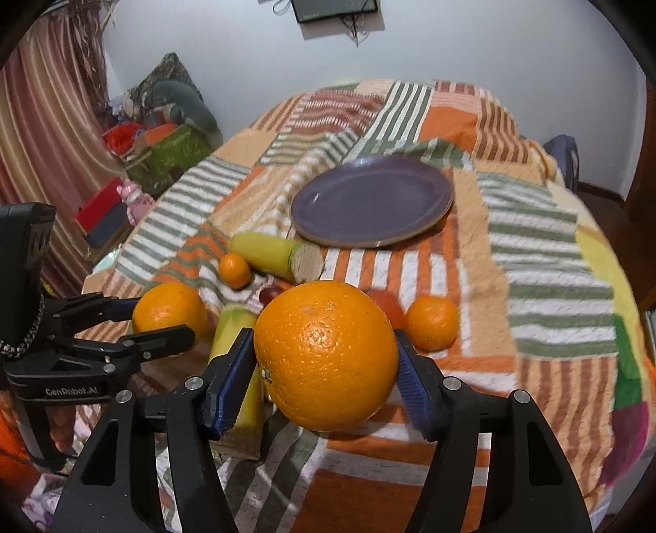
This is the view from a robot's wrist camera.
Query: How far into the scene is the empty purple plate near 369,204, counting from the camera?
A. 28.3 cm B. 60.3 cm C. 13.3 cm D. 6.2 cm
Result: A.
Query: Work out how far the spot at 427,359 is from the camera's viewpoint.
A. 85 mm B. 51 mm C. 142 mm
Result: A.
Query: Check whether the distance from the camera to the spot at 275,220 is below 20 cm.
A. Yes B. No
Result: B.
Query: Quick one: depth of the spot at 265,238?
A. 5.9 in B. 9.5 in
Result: B.
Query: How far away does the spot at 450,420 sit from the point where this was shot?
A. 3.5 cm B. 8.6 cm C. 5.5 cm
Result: C.
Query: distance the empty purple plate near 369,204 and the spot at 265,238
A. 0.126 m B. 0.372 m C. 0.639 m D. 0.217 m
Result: A.
